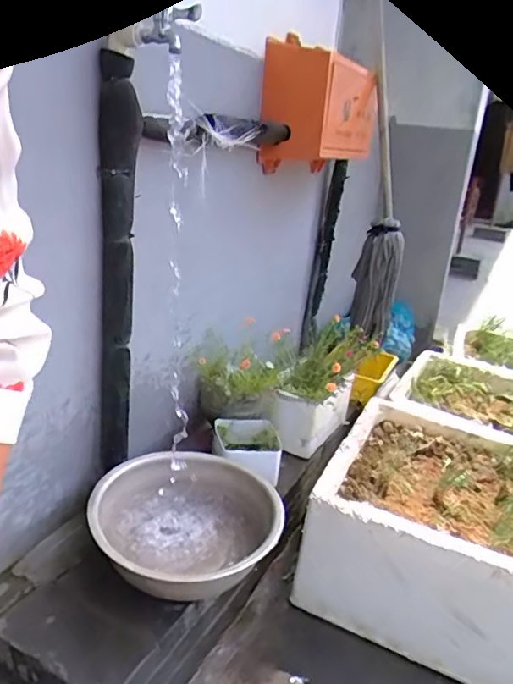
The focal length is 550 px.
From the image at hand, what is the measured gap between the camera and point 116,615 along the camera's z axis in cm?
90.9

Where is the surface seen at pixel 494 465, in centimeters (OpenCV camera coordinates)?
(58.6, 30.3, 134.1)

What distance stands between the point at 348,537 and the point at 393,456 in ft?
1.087

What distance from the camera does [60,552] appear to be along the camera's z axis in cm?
99.9

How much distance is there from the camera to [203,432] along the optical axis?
1431 millimetres

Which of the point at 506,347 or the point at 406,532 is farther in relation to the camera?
the point at 506,347

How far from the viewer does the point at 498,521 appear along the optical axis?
1.113 metres

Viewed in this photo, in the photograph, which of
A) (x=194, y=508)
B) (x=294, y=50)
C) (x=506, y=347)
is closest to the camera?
(x=194, y=508)

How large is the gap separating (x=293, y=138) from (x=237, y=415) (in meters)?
0.748

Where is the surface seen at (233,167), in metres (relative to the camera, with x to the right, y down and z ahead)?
(-0.071, -0.531, 1.658)

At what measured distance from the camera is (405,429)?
1472 millimetres

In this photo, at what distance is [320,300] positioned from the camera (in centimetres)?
210.7

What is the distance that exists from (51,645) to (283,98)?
54.44 inches

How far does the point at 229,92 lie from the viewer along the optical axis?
122.9 centimetres

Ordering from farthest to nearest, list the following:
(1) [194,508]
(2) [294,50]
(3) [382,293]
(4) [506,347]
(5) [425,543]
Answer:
(4) [506,347], (3) [382,293], (2) [294,50], (1) [194,508], (5) [425,543]

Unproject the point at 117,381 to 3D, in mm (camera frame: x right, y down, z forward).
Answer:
(-272, 77, 1067)

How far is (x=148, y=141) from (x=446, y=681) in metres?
1.170

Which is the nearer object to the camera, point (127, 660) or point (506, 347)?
point (127, 660)

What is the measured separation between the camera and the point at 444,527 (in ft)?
3.474

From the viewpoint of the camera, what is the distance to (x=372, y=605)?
1101 mm

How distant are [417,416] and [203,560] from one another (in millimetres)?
784

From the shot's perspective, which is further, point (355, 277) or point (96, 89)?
point (355, 277)

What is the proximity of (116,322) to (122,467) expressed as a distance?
0.287m
